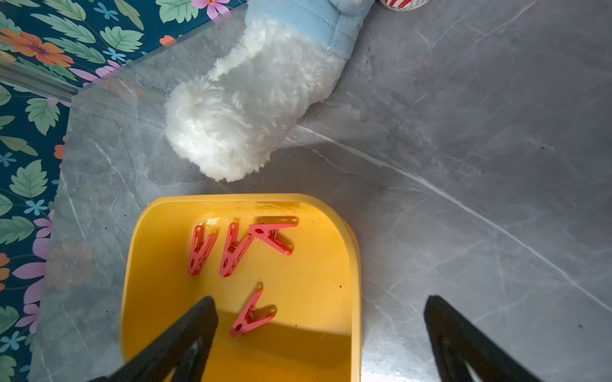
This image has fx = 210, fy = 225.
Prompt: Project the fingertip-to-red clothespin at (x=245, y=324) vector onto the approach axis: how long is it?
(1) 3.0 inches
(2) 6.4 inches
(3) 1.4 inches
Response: 1

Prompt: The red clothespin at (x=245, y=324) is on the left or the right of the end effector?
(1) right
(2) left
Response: 2

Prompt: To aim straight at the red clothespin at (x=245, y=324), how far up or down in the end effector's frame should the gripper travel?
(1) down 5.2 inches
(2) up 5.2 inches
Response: 1

